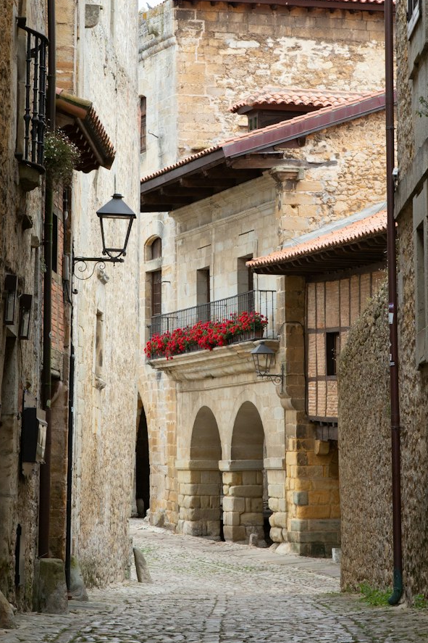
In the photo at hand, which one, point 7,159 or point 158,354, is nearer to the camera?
point 7,159

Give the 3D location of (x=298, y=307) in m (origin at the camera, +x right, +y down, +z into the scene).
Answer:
(1.66, -0.29, 26.90)

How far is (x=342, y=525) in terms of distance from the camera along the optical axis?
58.9ft

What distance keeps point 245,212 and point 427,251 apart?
62.2 feet

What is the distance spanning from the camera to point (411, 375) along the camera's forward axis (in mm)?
12072

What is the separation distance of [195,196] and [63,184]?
1782 cm

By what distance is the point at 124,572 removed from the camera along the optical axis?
21491 millimetres

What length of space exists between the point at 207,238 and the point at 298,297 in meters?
5.56

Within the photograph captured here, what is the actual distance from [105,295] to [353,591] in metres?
5.65

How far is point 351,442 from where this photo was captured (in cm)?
1690

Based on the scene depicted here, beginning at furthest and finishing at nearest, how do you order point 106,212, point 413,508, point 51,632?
point 106,212, point 413,508, point 51,632

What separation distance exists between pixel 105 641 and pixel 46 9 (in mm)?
6599

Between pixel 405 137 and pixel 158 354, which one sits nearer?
pixel 405 137

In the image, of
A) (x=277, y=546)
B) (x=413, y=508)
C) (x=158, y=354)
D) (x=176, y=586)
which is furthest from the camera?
(x=158, y=354)

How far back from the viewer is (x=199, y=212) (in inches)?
1268

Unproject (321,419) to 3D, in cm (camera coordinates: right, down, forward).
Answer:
(207, 187, 2624)

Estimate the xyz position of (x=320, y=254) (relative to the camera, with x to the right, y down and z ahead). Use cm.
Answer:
(185, -116, 2369)

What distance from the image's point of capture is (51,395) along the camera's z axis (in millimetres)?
13939

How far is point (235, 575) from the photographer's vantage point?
22935 millimetres

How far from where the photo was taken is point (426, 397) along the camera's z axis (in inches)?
435

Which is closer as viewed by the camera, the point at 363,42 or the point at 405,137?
the point at 405,137

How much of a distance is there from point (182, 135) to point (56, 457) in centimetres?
2118

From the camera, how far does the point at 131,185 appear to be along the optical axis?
2356cm
